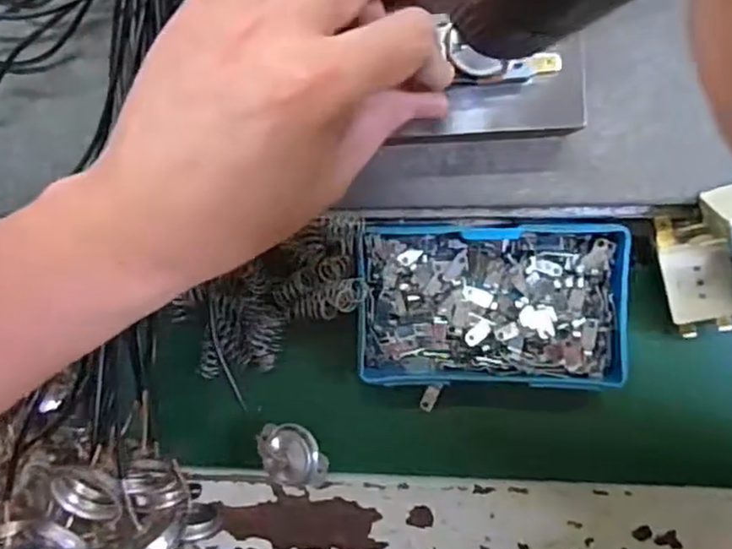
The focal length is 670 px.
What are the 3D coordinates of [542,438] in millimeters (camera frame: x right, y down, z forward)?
(86, 80, 349)

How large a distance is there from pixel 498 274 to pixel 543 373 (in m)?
0.048

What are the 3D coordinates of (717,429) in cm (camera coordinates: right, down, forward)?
(15.4, 6.7, 32.0)

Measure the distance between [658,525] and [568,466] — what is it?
44mm

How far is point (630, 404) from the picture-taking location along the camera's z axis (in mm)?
334

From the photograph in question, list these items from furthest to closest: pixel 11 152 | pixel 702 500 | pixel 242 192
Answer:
pixel 702 500
pixel 11 152
pixel 242 192

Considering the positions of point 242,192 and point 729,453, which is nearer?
point 242,192

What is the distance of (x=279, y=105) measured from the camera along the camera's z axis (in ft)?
0.636

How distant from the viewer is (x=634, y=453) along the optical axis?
1.109 feet

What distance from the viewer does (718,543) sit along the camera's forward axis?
0.332 m

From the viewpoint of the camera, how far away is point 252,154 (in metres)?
0.201

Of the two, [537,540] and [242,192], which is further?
[537,540]

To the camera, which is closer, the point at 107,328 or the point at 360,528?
the point at 107,328

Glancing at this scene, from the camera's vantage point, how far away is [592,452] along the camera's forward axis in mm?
344

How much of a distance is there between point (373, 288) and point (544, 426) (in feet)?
0.372

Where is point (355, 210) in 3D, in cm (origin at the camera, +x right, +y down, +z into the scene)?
(-0.5, -3.0, 30.2)

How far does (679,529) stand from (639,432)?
45mm

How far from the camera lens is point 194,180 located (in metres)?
0.208

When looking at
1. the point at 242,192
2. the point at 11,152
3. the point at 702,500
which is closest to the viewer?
the point at 242,192

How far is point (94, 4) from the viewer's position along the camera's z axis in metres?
0.281

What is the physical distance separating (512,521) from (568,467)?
0.039m

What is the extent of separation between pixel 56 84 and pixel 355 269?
16.5cm

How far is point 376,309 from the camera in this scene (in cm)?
31.7
